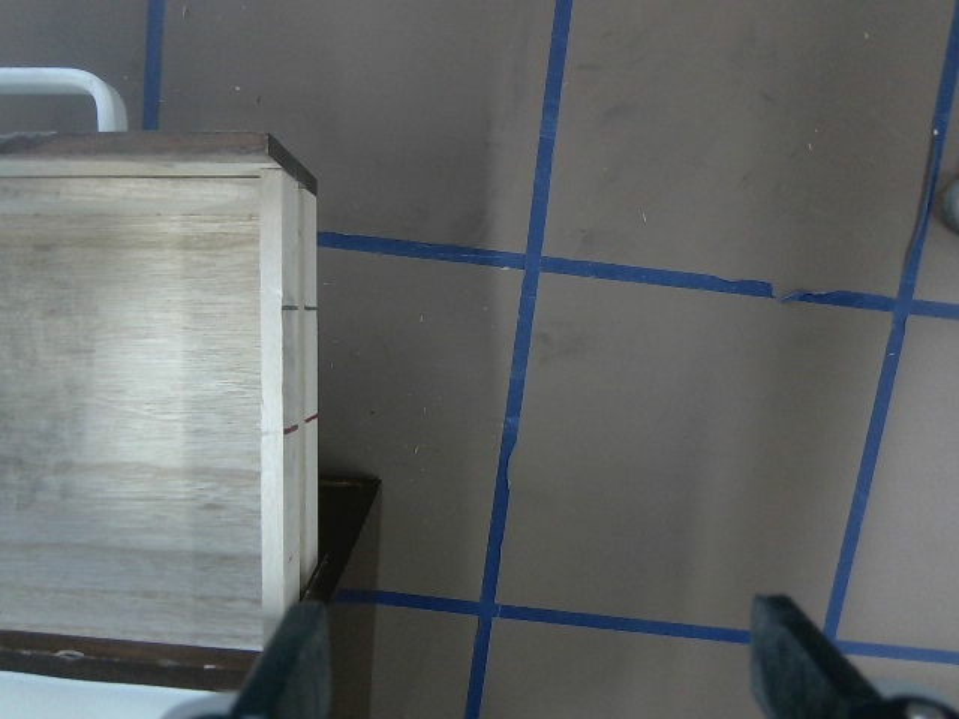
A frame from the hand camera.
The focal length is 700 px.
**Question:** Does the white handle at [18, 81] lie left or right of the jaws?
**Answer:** left

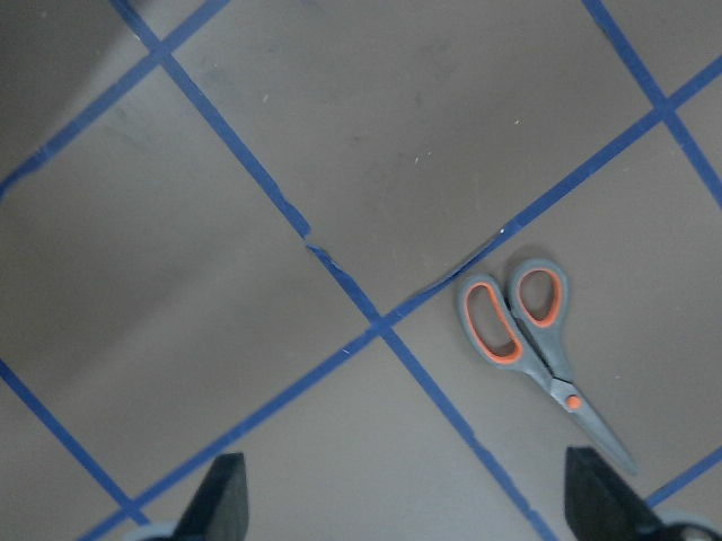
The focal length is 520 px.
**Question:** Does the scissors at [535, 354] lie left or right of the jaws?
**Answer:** right

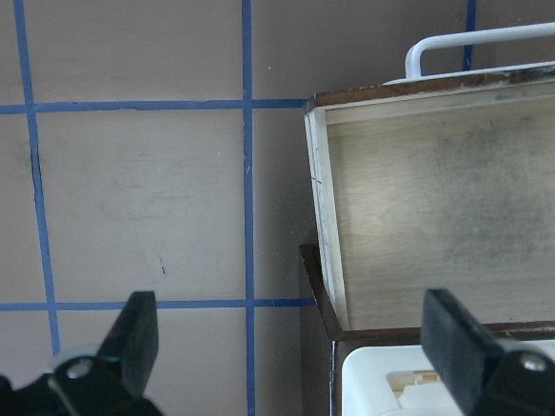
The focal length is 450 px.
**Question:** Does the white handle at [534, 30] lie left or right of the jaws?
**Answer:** right

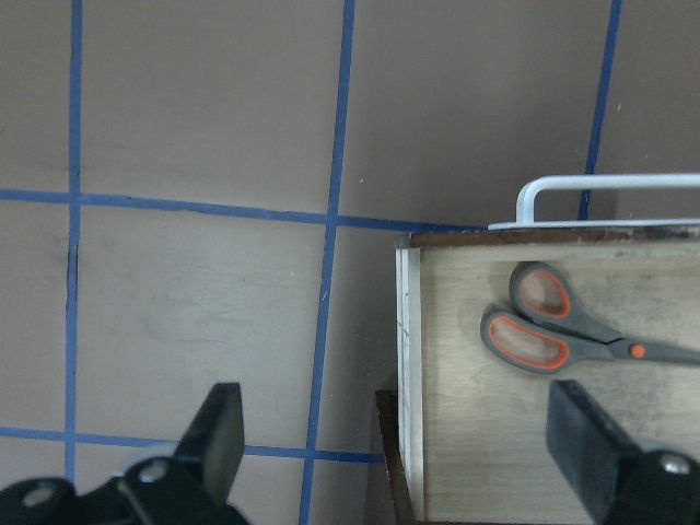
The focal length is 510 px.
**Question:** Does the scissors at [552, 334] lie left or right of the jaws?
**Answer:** right

